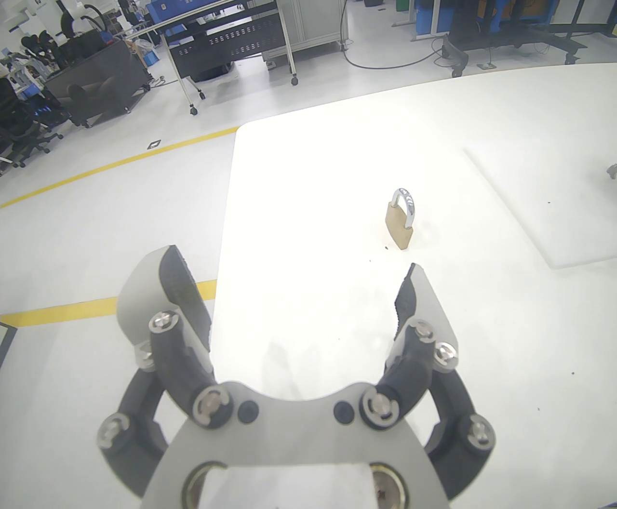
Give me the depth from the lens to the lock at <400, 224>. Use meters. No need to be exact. I'd estimate 0.24 meters.
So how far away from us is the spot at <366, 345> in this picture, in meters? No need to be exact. It's roughly 0.21 meters from the lens.
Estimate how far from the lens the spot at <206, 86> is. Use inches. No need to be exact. It's about 107 inches away.
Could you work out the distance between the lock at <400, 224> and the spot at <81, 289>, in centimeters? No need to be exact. The distance is about 173 centimeters.
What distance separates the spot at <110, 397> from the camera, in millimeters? Roughly 888 millimeters.
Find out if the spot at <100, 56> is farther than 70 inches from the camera yes
